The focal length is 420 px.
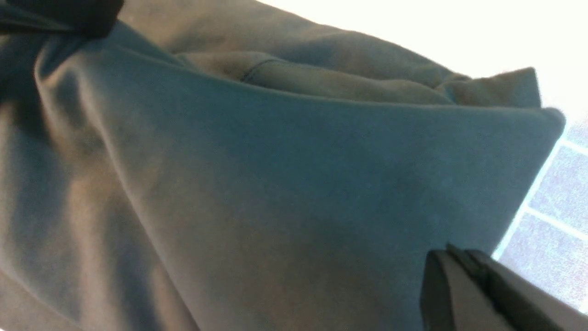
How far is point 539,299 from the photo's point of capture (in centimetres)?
8.8

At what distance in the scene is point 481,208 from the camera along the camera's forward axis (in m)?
0.194

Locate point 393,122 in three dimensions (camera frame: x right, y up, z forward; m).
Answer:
(0.045, 0.025, 0.205)

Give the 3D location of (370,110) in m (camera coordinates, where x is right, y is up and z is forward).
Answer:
(0.034, 0.031, 0.208)

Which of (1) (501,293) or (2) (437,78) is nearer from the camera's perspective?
(1) (501,293)

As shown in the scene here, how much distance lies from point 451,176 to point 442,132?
2.2 centimetres

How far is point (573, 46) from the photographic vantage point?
22.8cm

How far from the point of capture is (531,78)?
209 millimetres

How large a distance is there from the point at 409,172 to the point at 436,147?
0.018m

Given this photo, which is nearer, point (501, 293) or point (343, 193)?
point (501, 293)

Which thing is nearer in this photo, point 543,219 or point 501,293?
point 501,293

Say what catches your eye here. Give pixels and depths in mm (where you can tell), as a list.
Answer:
- tablecloth (560,183): 224 mm
- shirt (275,183)

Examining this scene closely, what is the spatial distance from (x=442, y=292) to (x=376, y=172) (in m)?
0.112

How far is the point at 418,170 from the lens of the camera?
0.649 feet

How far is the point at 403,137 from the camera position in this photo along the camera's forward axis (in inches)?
7.96

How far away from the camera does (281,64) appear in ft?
0.757

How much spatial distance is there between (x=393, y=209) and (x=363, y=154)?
0.030 meters

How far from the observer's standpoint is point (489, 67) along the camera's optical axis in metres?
0.233
